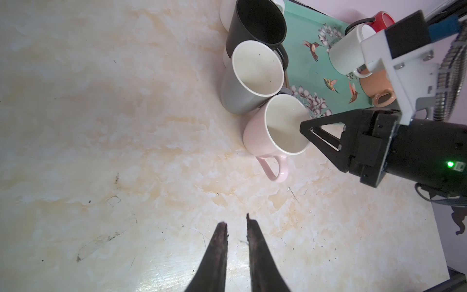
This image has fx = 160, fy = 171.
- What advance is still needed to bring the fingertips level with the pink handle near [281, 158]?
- 0.132 m
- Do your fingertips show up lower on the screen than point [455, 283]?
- No
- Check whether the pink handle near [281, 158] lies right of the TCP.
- Yes
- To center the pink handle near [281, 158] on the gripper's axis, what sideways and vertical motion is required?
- Right: 0.066 m, down: 0.039 m
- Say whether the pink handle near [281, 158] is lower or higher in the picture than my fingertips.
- Higher
